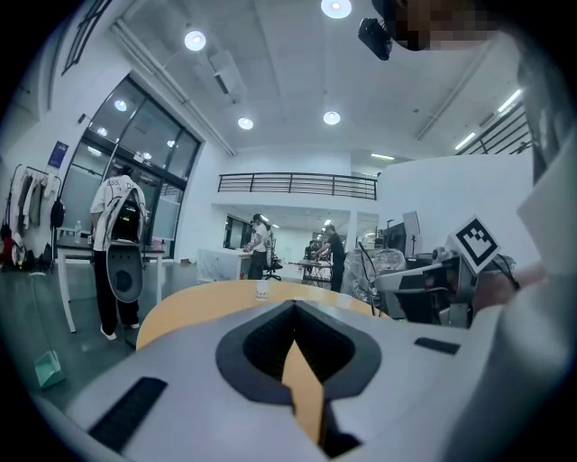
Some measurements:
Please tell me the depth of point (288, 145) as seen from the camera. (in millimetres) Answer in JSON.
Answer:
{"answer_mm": 4611}
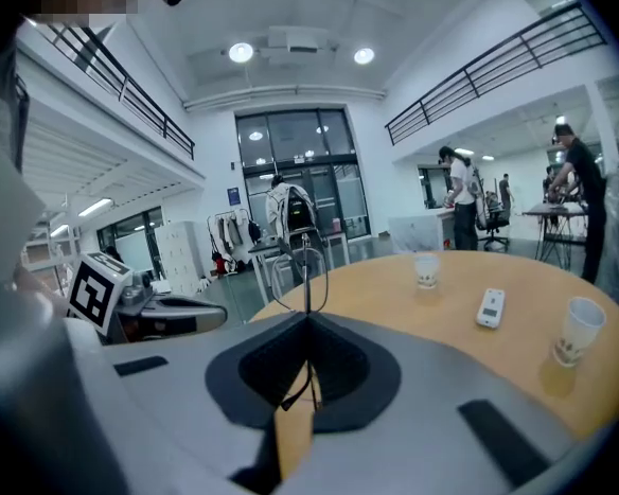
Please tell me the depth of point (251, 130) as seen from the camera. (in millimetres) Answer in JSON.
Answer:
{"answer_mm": 3623}
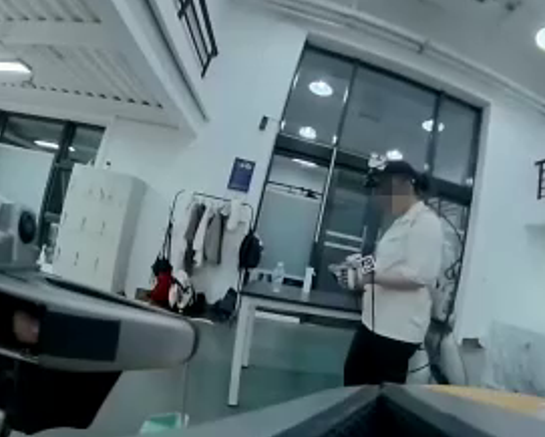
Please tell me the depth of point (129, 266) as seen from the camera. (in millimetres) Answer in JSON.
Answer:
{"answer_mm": 4290}
